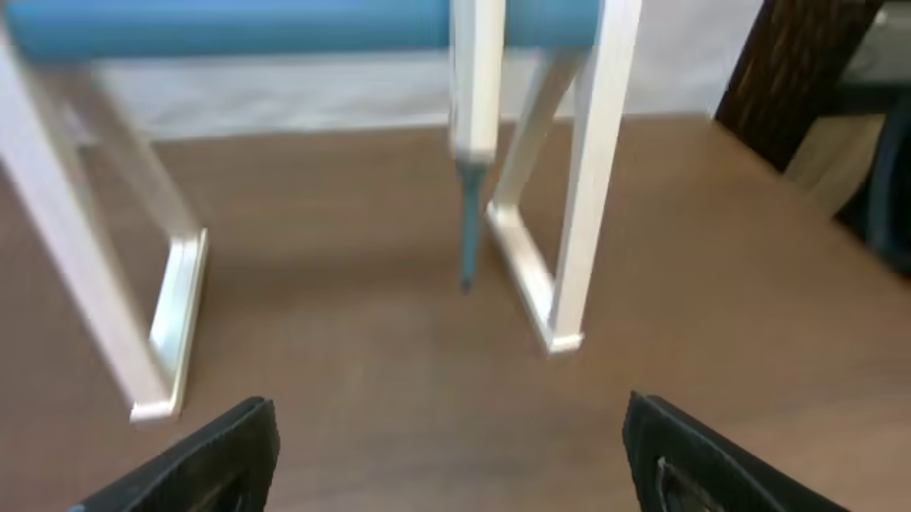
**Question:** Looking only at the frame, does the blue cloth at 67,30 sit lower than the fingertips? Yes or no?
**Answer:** No.

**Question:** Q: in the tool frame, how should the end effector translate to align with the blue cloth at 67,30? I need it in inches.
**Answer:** 6.4 in to the left; 2.6 in up.

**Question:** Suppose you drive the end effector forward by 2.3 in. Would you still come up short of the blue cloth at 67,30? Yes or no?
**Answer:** Yes.

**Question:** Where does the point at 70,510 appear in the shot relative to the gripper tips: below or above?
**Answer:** Below.

